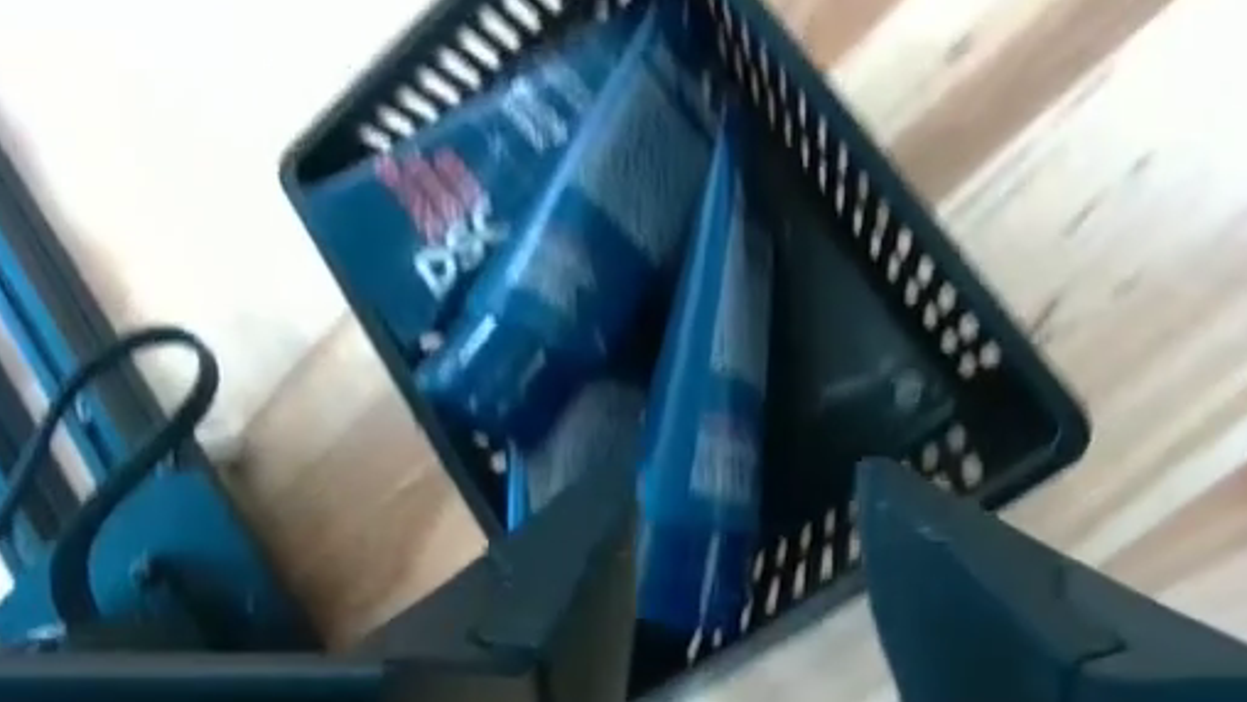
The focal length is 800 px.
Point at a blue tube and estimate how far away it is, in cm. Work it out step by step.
Location: (558, 293)
Opposite edges: (477, 428), (699, 78)
Span in the image = √((699 − 477)² + (428 − 78)²) = 414 px
Physical span ≈ 9.1 cm
Distance from the camera = focal length × physical span / span in the image = 800 × 9.1 / 414 = 17.6 cm
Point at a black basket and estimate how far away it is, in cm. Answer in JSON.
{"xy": [857, 217], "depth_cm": 17.0}
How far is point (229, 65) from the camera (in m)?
0.263
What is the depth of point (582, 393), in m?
0.175
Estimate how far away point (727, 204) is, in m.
0.167
